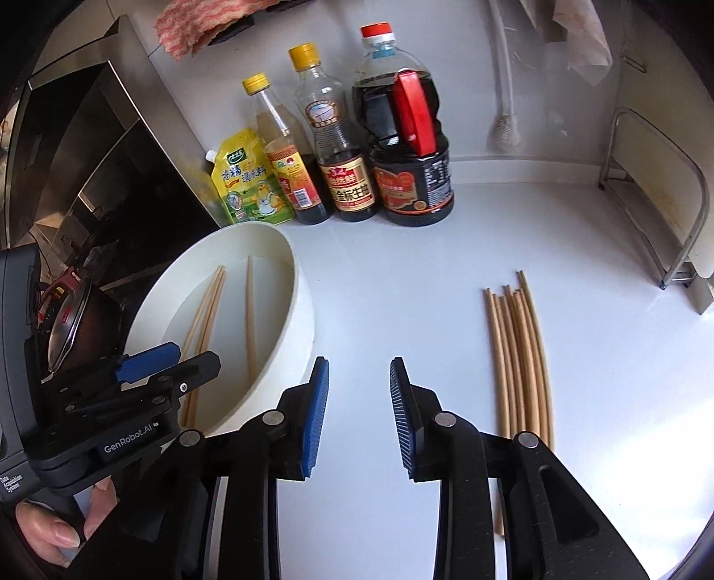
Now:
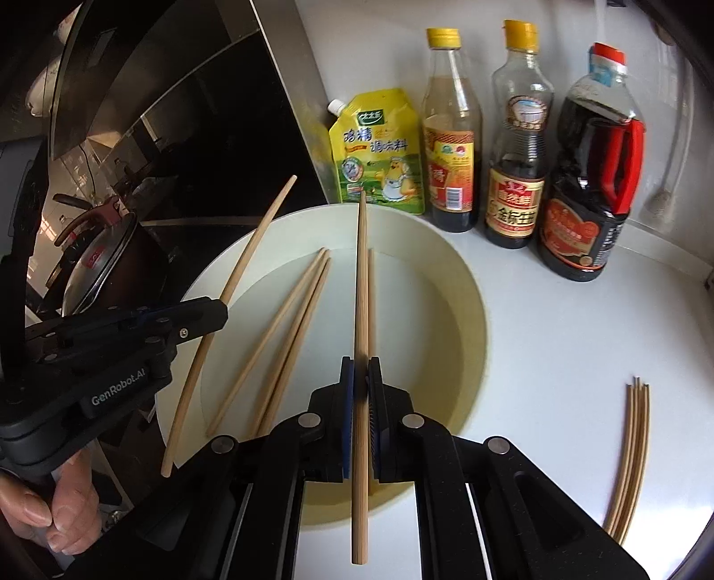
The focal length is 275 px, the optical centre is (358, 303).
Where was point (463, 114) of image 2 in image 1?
[285, 133]
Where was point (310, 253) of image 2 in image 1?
[212, 273]
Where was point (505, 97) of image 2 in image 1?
[303, 109]
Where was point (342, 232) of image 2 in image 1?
[227, 250]
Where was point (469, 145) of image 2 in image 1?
[295, 155]
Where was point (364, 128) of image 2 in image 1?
[234, 166]
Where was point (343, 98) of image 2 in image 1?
[215, 148]
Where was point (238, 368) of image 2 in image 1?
hidden
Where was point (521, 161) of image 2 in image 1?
[340, 149]
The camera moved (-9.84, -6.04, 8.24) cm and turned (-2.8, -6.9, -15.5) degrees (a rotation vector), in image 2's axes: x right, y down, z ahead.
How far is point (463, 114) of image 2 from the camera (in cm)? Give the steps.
Same point in image 1: (285, 133)
Lens distortion: too large to triangulate
Depth ≈ 20.6 cm
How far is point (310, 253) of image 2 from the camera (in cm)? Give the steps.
Same point in image 1: (212, 273)
Lens distortion: too large to triangulate
Depth ≈ 31.9 cm
